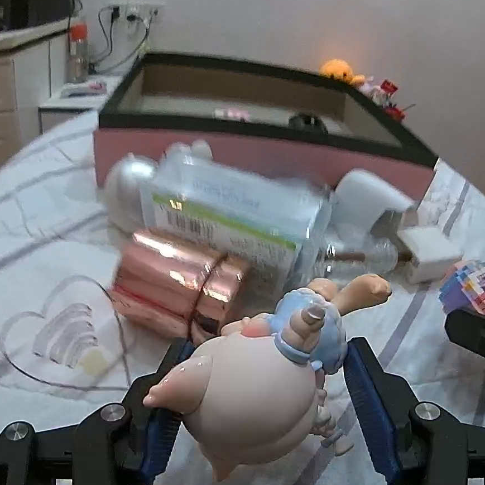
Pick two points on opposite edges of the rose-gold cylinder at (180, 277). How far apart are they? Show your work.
Actual size ~ 4.2 cm
Edge pixels: (161, 333), (193, 243)
Size in the image = sqrt((193 - 161)**2 + (333 - 243)**2) = 96 px
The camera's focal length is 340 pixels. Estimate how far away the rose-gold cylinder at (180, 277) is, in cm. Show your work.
Depth = focal length * actual size / size in the image = 340 * 4.2 / 96 = 14.9 cm
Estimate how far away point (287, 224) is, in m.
0.147
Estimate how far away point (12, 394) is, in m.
0.110
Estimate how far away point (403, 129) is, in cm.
31.7
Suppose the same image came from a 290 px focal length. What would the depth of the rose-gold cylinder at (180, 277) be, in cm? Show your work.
Depth = focal length * actual size / size in the image = 290 * 4.2 / 96 = 12.7 cm
